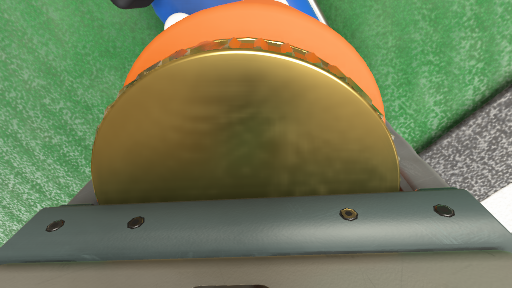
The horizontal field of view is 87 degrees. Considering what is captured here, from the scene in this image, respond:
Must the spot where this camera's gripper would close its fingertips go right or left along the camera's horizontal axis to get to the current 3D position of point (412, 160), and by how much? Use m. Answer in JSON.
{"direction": "right", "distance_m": 0.061}

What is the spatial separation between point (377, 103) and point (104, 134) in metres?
0.089

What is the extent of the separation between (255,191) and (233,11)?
0.057 meters

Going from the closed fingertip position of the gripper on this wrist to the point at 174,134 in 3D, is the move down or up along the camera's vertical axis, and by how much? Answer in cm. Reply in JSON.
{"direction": "down", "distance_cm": 2.4}

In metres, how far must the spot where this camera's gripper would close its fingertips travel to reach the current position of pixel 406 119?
0.225

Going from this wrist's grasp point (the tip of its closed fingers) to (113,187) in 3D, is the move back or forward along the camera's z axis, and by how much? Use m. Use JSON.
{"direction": "back", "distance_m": 0.125}

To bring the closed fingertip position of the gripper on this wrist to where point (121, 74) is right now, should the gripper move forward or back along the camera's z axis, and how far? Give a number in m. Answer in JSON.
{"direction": "forward", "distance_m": 0.114}

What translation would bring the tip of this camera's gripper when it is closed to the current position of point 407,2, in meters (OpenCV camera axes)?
(0.151, -0.117, 0.067)

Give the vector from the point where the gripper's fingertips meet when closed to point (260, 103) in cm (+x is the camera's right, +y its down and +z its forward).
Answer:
(-0.1, 1.7, -14.0)

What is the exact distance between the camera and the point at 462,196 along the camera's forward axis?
73 mm

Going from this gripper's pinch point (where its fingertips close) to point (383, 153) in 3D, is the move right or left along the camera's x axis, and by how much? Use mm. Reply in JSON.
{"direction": "right", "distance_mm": 32}

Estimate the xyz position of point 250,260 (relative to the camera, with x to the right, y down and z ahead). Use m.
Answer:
(-0.001, 0.026, 0.061)

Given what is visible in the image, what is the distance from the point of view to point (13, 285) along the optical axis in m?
0.060

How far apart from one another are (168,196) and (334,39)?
0.238 ft

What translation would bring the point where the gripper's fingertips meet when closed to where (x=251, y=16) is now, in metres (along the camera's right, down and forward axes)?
(-0.004, -0.013, -0.123)

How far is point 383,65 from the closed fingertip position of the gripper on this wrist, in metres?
0.183

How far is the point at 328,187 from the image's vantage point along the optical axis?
79mm

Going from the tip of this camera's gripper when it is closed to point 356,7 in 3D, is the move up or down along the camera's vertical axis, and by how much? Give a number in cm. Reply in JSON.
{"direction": "up", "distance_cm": 11.4}

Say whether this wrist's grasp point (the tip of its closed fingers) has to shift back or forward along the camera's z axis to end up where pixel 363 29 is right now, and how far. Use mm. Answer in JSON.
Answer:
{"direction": "forward", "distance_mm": 80}

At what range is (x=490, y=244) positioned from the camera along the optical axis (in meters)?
0.060
